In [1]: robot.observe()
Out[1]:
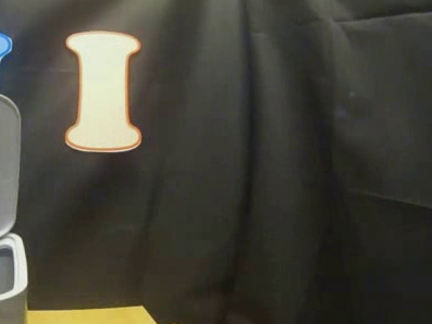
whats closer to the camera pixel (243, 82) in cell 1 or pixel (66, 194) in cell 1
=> Pixel (66, 194) in cell 1.
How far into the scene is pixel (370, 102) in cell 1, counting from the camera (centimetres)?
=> ~63.9 centimeters.
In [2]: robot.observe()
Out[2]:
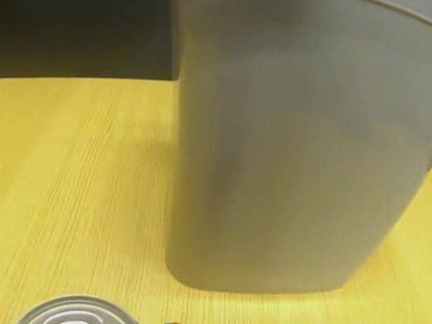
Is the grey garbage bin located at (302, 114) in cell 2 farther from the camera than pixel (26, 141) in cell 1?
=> No.
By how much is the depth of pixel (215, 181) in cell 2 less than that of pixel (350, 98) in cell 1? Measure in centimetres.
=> 46.8 centimeters.
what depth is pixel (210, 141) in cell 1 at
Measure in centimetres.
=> ~81.0 centimeters.
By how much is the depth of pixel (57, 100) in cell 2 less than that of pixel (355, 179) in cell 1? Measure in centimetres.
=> 19.8 centimeters.
